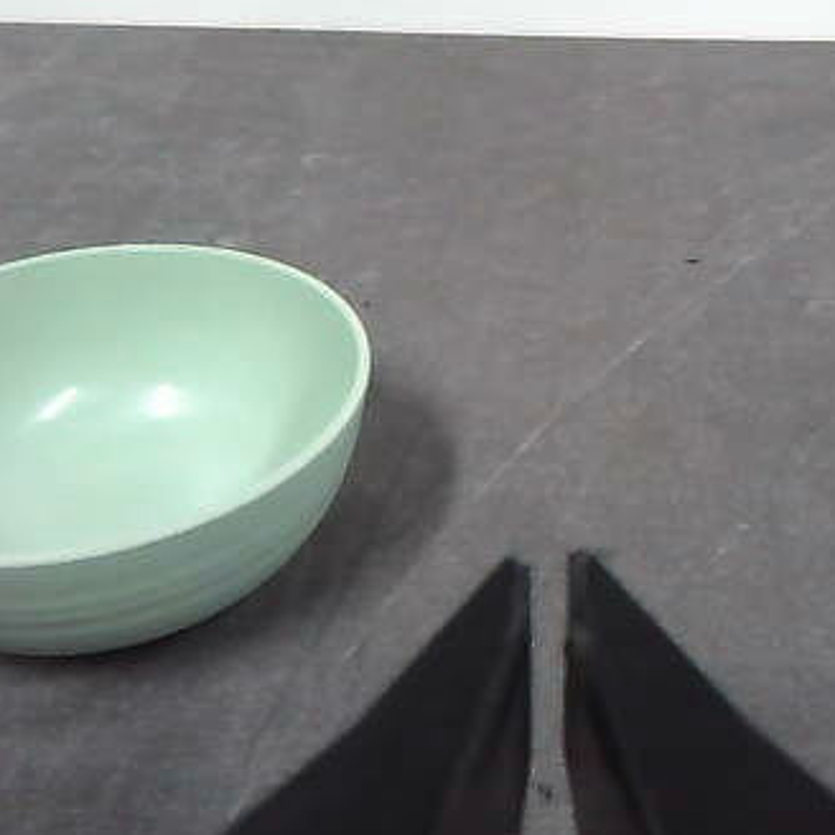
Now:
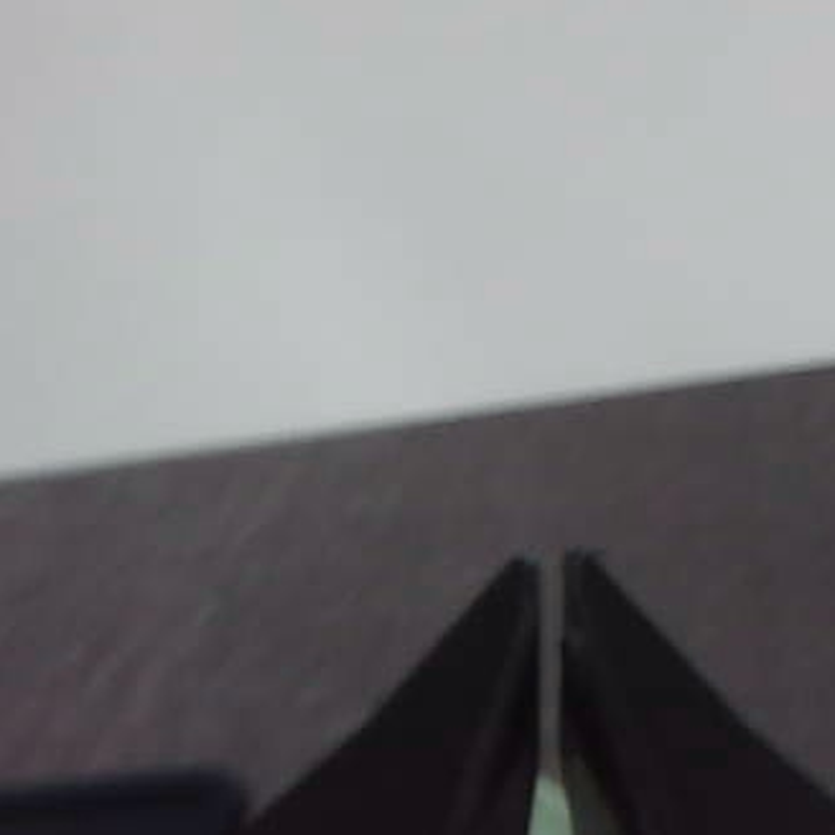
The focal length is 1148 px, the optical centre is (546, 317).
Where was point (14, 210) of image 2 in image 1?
out of view
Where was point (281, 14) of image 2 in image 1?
out of view
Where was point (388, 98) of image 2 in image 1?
out of view
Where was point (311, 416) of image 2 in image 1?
[95, 2]
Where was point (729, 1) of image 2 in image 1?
out of view
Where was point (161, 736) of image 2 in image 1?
out of view
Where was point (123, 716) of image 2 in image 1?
out of view
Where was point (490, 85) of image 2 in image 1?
out of view
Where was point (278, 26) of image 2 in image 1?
out of view
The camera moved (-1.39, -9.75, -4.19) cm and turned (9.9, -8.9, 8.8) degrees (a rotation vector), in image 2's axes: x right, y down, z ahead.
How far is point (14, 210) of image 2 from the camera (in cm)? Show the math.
Match in image 1: out of view, so can't triangulate
Depth ≈ 74.9 cm
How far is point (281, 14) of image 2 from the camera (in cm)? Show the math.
Match in image 1: out of view, so can't triangulate
Depth ≈ 69.3 cm
